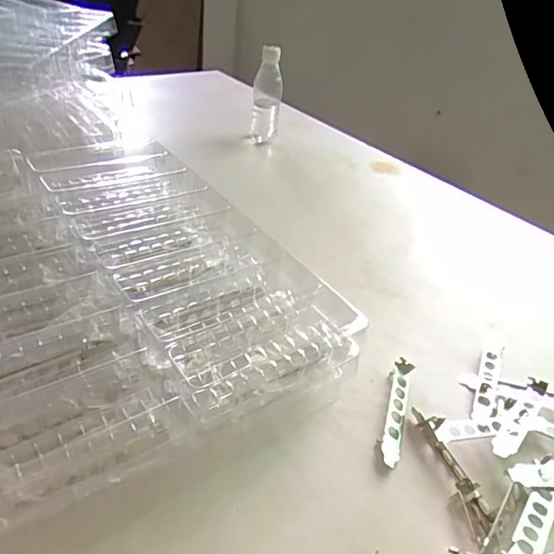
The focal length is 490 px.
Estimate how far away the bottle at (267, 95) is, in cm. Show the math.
Edge pixels: (271, 45), (264, 144)
Real span ~ 18.9 cm
Apparent span = sqrt((271 - 264)**2 + (144 - 45)**2) = 99 px
Depth = focal length * real span / apparent span = 490 * 18.9 / 99 = 93.5 cm
